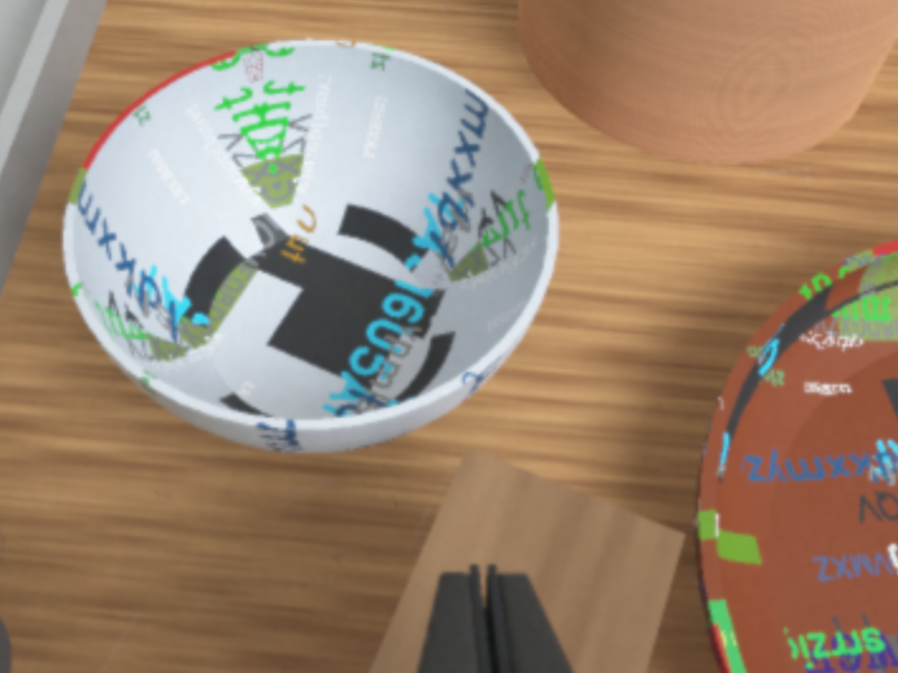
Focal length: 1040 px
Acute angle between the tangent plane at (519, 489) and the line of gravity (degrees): 90 degrees
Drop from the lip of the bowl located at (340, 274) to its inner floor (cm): 3.7 cm
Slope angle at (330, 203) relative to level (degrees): 51 degrees
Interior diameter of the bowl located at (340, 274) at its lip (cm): 8.0 cm
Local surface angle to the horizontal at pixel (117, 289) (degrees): 66 degrees
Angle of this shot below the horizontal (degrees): 58 degrees
